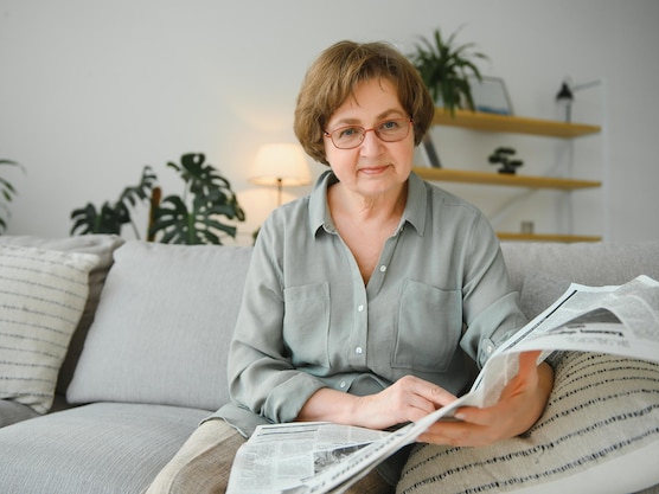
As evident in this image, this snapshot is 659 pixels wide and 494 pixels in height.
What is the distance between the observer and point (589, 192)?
463cm

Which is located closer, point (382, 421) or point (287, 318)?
point (382, 421)

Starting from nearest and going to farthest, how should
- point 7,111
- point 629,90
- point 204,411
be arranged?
point 204,411 → point 7,111 → point 629,90

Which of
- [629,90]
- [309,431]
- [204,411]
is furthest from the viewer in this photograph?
[629,90]

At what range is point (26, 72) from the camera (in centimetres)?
337

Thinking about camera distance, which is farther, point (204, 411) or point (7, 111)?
point (7, 111)

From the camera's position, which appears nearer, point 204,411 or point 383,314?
point 383,314

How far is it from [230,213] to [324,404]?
1739 millimetres

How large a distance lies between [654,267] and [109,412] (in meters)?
1.26

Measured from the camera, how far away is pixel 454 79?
3.78 meters

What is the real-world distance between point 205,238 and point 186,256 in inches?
42.6

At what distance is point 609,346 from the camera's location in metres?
0.67

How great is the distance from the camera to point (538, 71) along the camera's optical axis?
4505mm

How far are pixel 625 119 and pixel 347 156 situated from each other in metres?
4.21

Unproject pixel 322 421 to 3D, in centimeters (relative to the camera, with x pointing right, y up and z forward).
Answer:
(-1, -28, 102)

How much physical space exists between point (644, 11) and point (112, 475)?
16.7 feet

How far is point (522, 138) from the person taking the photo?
14.8 feet

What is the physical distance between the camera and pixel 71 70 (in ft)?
11.3

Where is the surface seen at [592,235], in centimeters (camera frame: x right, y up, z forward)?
(188, 8, 463)

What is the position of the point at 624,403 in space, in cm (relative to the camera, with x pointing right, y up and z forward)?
(38, -20, 85)

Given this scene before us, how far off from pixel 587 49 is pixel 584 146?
27.8 inches

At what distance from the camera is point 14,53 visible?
335cm

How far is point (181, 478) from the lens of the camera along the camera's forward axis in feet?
2.87
